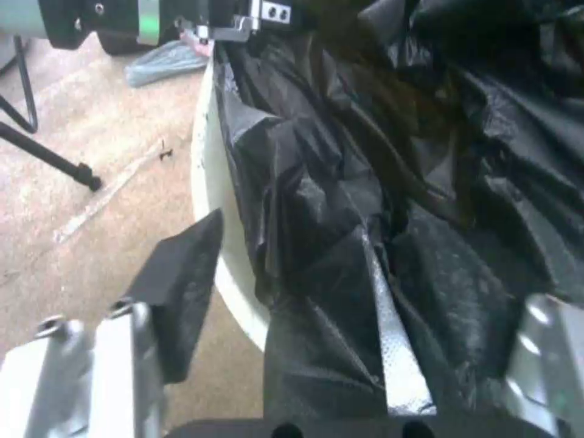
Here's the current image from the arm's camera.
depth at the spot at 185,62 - 99.2 cm
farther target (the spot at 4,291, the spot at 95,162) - The spot at 95,162
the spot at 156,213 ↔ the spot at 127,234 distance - 7.4 cm
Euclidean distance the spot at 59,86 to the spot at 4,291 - 62.6 cm
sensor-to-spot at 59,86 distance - 102.9 cm
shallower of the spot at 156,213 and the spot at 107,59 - The spot at 156,213
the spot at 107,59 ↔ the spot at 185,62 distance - 34.4 cm
